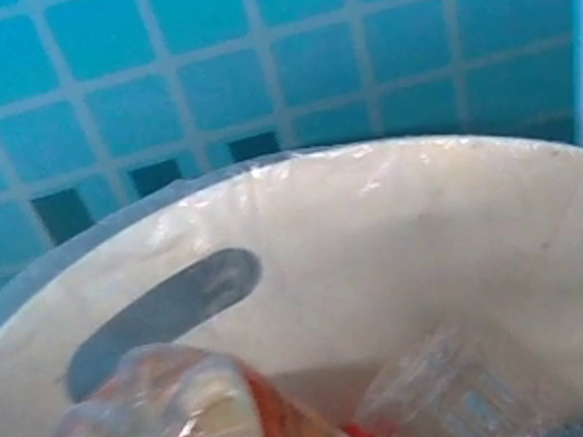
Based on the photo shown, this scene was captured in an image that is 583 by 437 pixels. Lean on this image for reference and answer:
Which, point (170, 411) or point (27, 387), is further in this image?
point (27, 387)

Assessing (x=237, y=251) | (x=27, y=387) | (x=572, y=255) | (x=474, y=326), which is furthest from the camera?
(x=474, y=326)

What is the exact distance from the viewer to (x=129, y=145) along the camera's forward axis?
1.024ft

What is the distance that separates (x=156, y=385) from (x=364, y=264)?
0.146 meters

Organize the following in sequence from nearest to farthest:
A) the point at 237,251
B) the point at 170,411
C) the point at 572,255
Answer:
the point at 170,411 < the point at 572,255 < the point at 237,251

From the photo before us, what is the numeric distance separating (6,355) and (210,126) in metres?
0.122

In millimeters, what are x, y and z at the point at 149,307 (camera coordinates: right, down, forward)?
(-52, 32, 277)

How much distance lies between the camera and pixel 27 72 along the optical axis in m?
0.290

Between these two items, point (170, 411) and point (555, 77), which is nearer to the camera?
point (170, 411)

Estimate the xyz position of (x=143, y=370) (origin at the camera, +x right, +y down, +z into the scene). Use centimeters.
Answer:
(-3.4, 3.5, 17.5)

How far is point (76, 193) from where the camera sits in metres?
0.321

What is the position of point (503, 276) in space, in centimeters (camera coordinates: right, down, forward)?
(8.3, 2.3, 29.1)

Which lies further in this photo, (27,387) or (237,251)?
(237,251)

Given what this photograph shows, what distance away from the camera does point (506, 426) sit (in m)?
0.308

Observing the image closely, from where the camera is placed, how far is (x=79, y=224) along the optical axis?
330mm

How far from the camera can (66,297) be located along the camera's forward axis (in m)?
0.254

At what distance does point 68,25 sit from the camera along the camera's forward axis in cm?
28.2

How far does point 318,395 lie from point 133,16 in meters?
0.175

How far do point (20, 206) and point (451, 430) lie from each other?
202 mm

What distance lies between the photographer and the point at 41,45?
0.285 m

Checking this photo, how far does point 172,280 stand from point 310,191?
61mm

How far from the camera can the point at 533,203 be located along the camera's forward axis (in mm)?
267

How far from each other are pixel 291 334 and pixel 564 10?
173 millimetres
